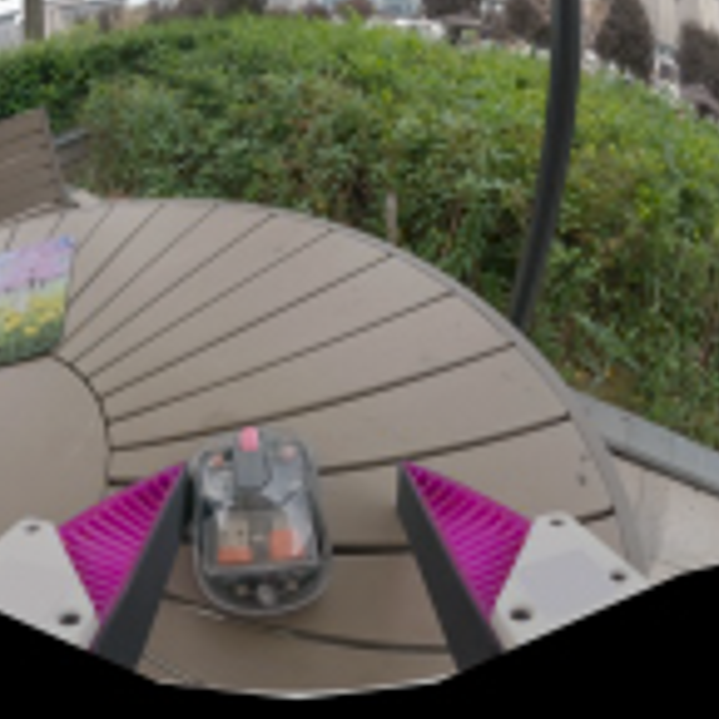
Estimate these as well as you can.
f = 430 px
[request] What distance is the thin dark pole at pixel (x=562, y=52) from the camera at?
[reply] Around 47.1 cm.
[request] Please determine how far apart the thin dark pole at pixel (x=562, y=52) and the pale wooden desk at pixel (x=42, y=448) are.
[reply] My estimate is 76.5 cm.
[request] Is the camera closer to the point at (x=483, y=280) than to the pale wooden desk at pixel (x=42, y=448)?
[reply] no
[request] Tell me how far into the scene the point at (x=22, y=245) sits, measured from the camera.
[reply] 38.7 cm.
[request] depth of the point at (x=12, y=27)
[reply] Approximately 248.4 cm.
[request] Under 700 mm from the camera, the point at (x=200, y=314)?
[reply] yes
